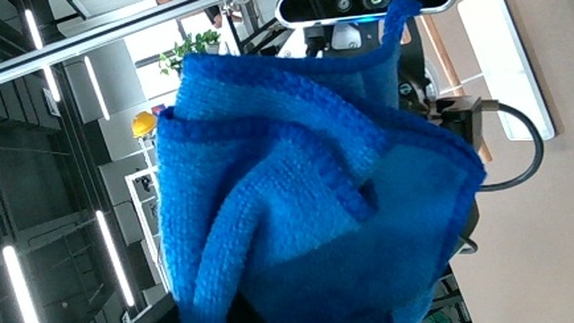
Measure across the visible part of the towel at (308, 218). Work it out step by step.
True size ≈ 9.0 cm
Edges: (164, 259), (483, 170)
Apparent size = √((483 − 164)² + (259 − 170)²) = 331 px
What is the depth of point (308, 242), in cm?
12.8
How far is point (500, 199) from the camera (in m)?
0.923
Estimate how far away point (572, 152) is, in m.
0.699
